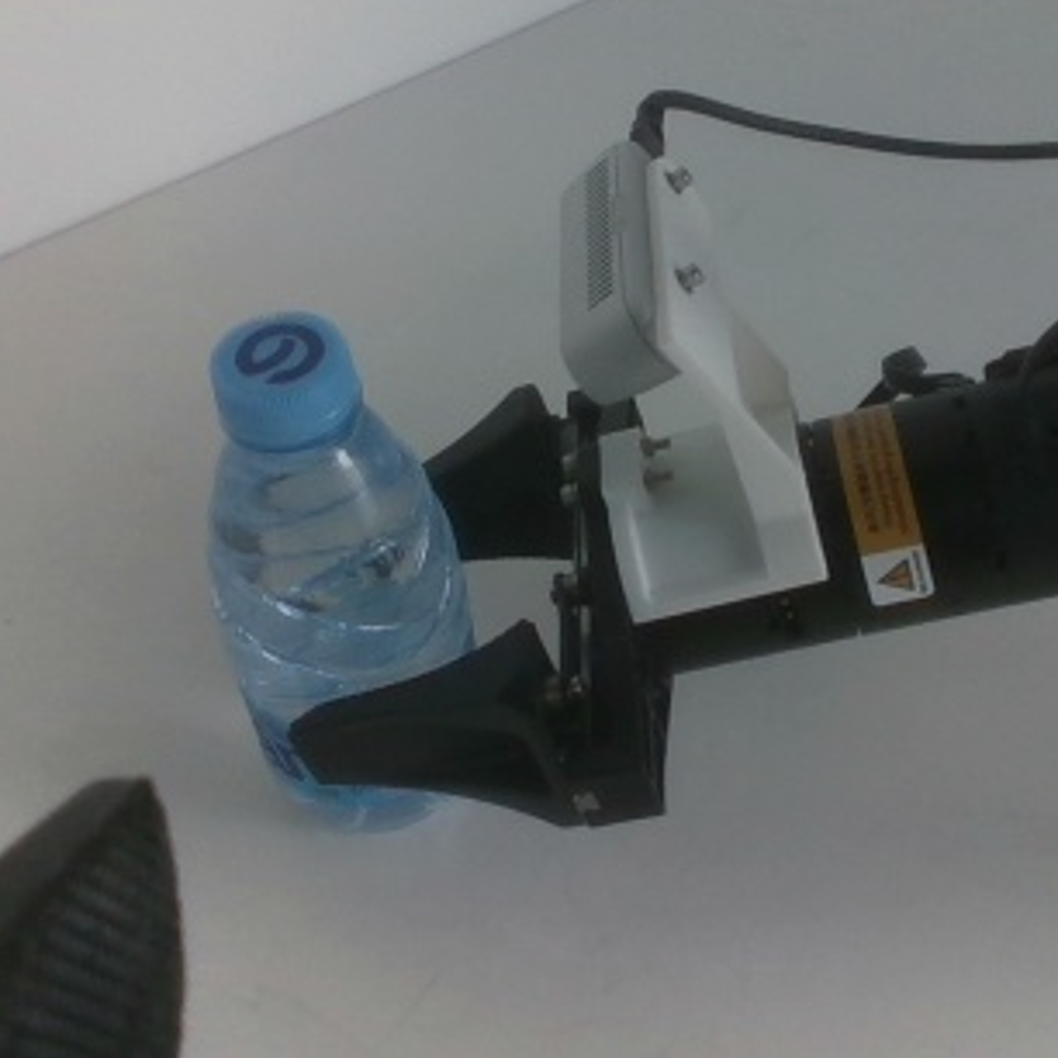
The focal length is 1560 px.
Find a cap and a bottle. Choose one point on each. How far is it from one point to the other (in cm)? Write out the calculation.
Cap: pixel (285, 375), depth ≈ 33.6 cm
Bottle: pixel (337, 575), depth ≈ 36.6 cm
Offset in the image plane ≈ 4.5 cm
Depth offset = 36.6 − 33.6 = 3.0 cm
Distance = √(offset in the image plane² + depth offset²) = √(4.5² + 3.0²) = 5.4 cm
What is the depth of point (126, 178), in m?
0.64
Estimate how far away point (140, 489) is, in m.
0.54
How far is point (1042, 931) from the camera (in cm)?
41.4
